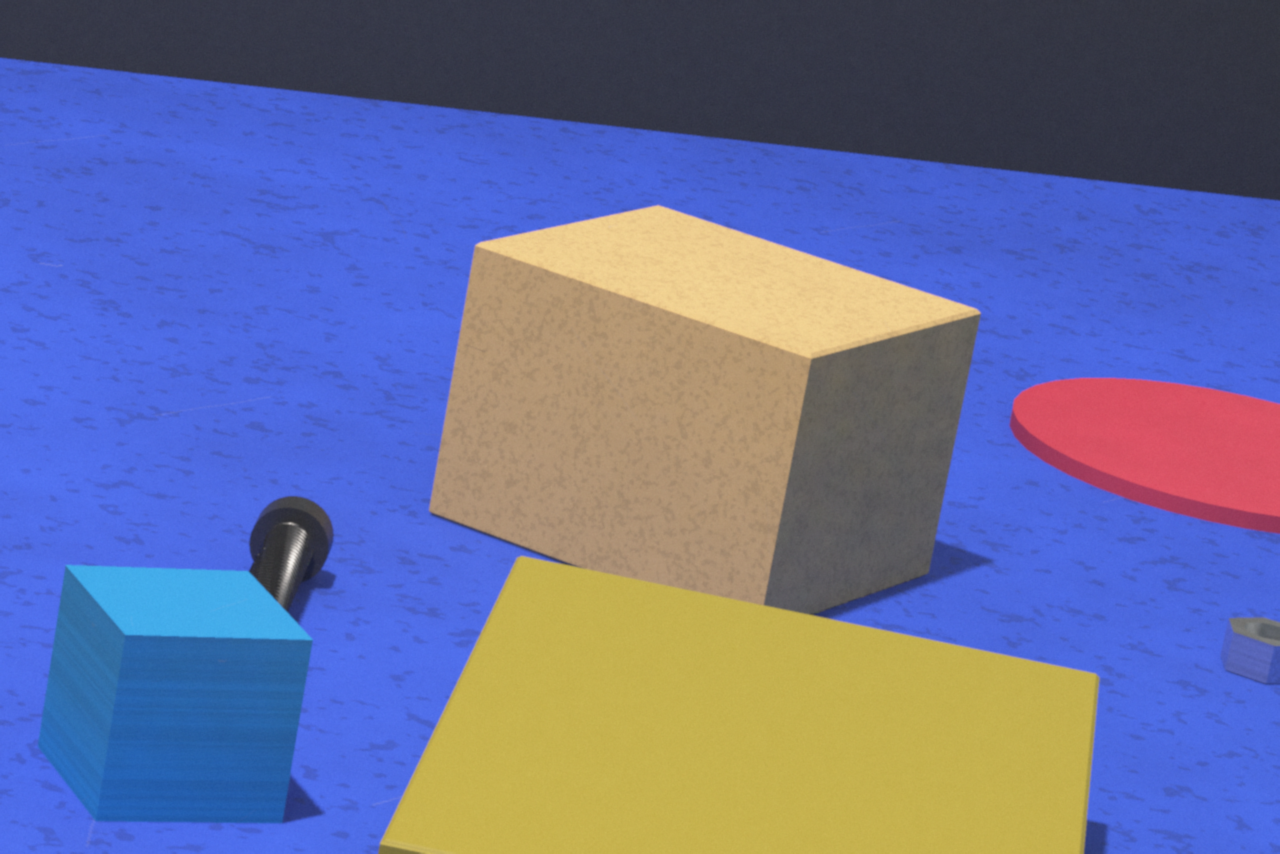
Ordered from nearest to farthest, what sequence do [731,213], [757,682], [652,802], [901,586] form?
1. [652,802]
2. [757,682]
3. [901,586]
4. [731,213]

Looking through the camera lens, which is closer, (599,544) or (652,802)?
(652,802)

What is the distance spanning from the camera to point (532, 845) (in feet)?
2.65

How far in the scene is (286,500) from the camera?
39.64 inches

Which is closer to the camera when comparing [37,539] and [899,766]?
[899,766]

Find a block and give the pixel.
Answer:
(174, 695)

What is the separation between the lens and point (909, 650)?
934 millimetres

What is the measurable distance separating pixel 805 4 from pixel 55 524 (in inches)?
18.63

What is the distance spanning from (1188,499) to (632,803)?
35.6 cm

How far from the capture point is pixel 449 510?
106.2cm

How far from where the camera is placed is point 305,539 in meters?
1.00

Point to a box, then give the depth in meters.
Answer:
(702, 410), 1.026 meters

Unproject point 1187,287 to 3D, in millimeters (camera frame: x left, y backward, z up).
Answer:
(-145, -1375, 37)

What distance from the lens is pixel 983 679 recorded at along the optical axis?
92.5 cm

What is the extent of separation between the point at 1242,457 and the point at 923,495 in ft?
0.51

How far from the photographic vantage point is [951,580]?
108.6 centimetres

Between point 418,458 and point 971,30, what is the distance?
398mm

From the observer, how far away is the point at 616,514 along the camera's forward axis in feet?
3.41

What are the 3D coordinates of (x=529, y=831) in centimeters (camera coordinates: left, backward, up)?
(1.7, -81.2, -6.3)
